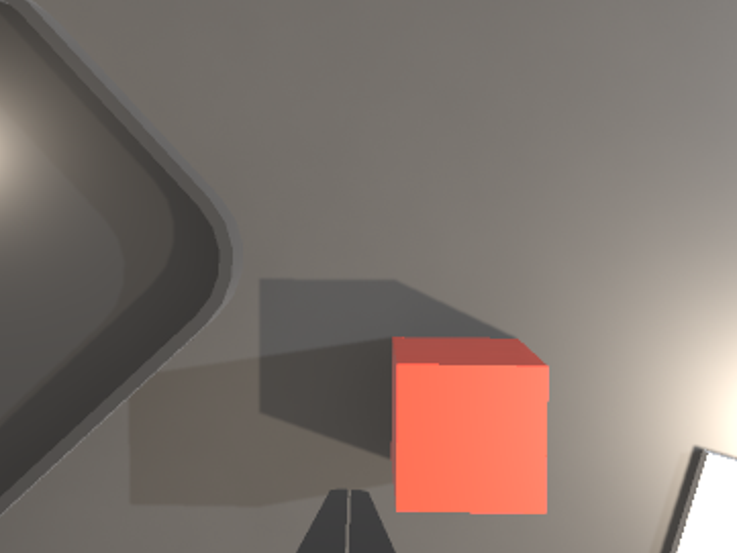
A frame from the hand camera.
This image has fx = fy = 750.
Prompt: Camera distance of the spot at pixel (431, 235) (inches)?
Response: 9.6in

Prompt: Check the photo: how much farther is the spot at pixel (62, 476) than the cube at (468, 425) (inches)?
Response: 1.7in

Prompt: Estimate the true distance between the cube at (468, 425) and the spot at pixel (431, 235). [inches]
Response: 2.6in

